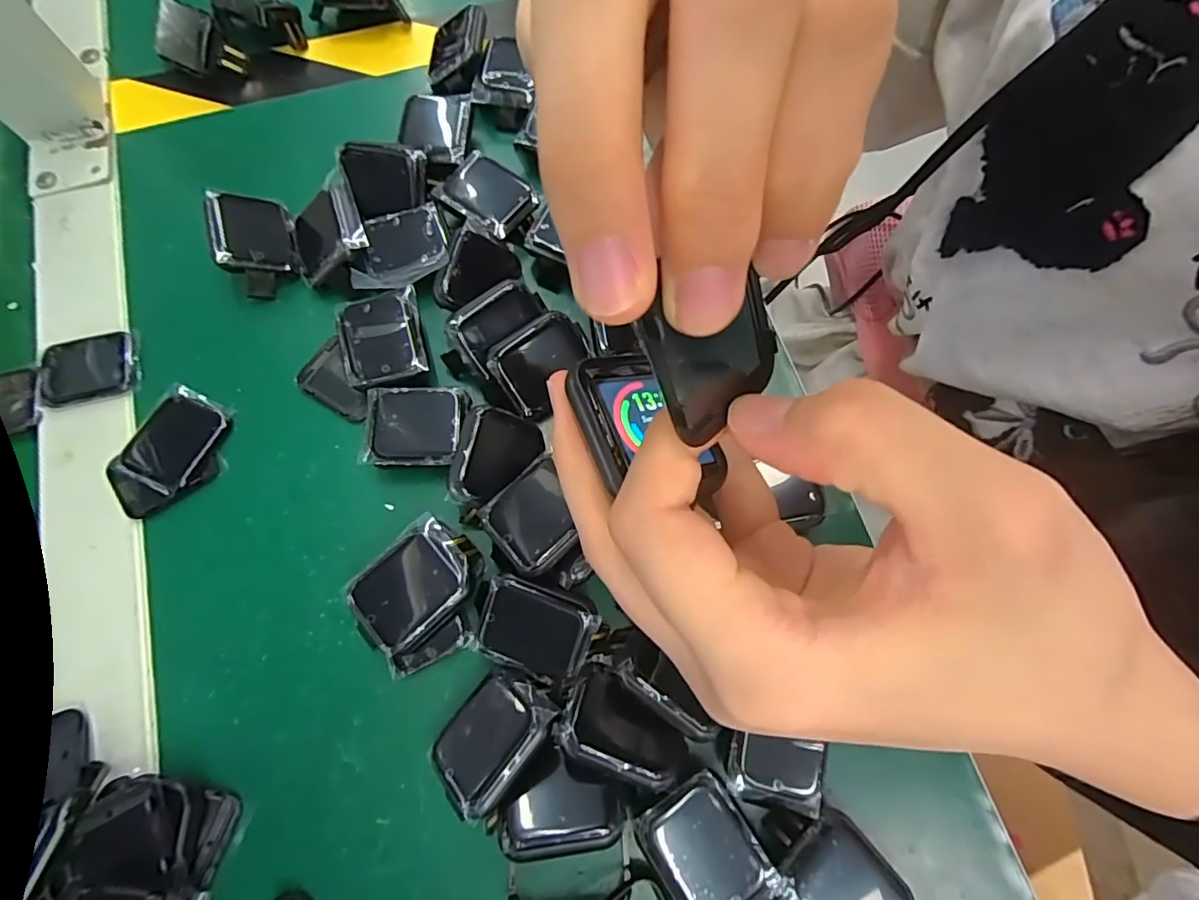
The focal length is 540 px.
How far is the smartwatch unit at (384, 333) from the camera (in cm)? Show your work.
Edges: (377, 294), (398, 384)
True span ≈ 4.2 cm
Span in pixels = √((398 - 377)² + (384 - 294)²) = 92 px
Distance from the camera = focal length · true span / span in pixels = 540 · 4.2 / 92 = 24.7 cm
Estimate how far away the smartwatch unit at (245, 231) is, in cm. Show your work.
Edges: (207, 230), (295, 230)
True span ≈ 4.2 cm
Span in pixels = 295 - 207 = 88 px
Distance from the camera = focal length · true span / span in pixels = 540 · 4.2 / 88 = 25.8 cm
